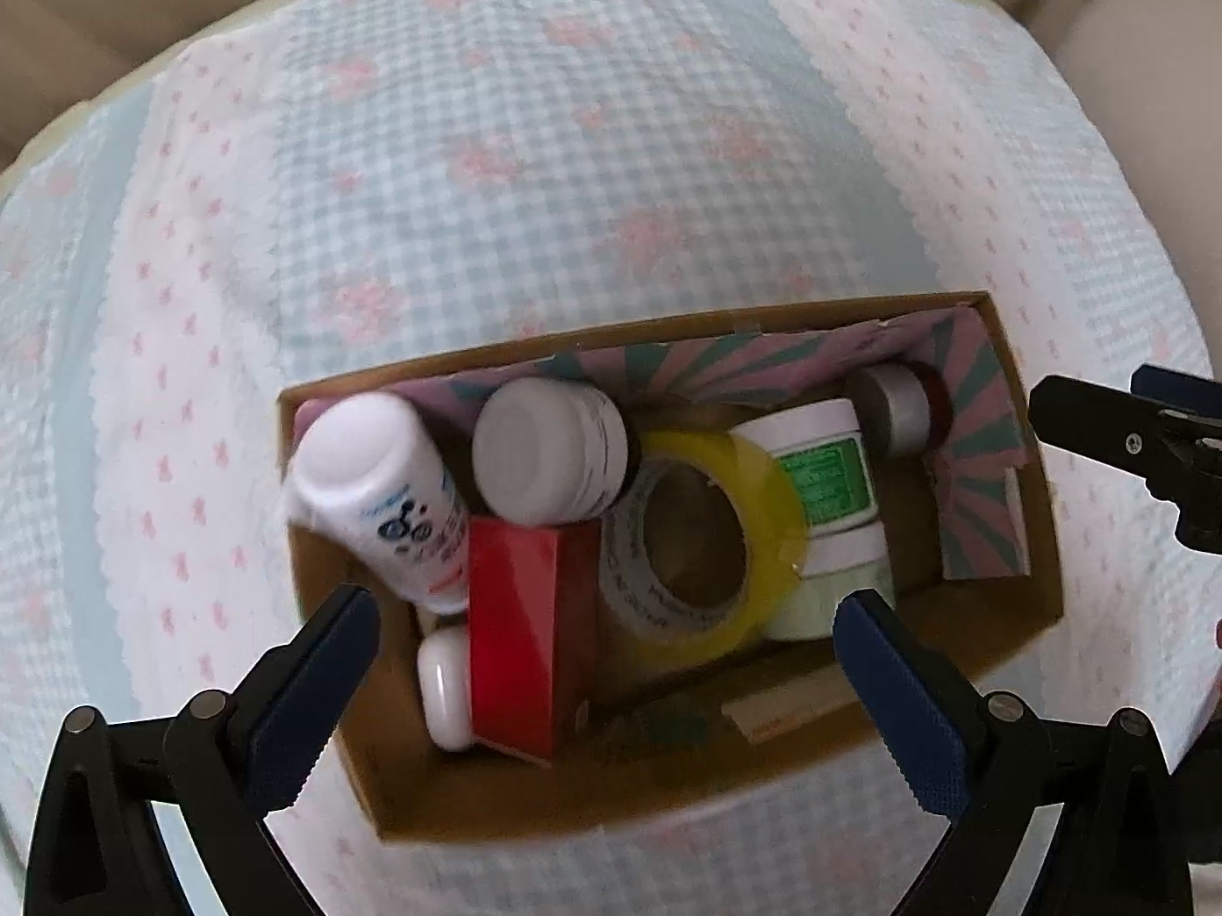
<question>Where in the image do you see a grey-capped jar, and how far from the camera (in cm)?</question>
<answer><543, 454>, 18.9 cm</answer>
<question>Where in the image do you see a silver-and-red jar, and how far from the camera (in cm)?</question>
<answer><897, 418>, 24.1 cm</answer>
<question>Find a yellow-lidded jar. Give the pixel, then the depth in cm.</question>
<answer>This image doesn't seem to have a yellow-lidded jar in it.</answer>
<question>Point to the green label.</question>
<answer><824, 483></answer>
